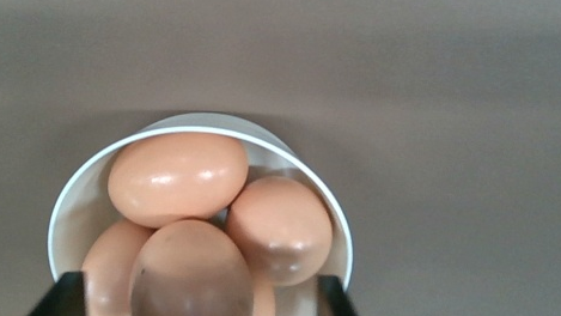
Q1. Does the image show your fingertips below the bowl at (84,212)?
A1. Yes.

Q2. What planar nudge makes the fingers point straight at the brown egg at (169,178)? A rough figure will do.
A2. Left by 1 centimetre, up by 4 centimetres.

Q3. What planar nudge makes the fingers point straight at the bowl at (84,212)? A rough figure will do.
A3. Left by 5 centimetres, up by 2 centimetres.

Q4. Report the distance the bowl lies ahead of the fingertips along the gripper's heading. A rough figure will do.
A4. 3 centimetres.

